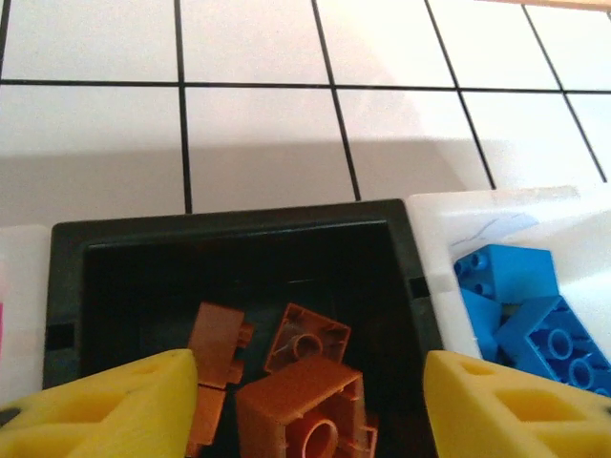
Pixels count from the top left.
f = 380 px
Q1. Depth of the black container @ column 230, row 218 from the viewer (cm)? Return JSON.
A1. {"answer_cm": 12.7}

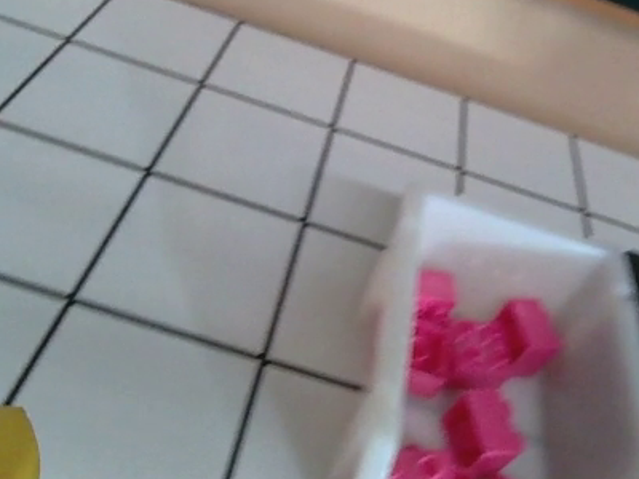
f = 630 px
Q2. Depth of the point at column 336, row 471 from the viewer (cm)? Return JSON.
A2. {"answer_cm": 29.2}

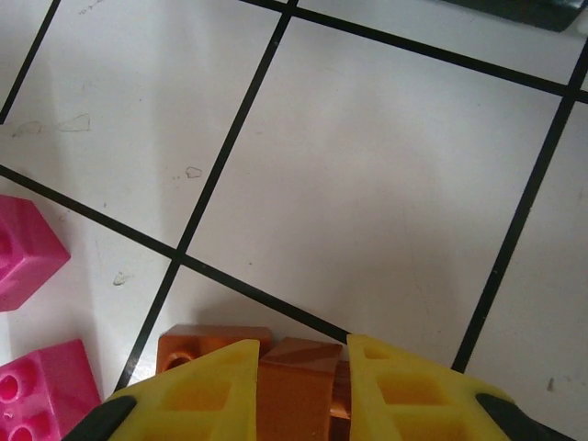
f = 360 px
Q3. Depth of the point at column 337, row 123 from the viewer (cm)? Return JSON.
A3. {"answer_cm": 12.6}

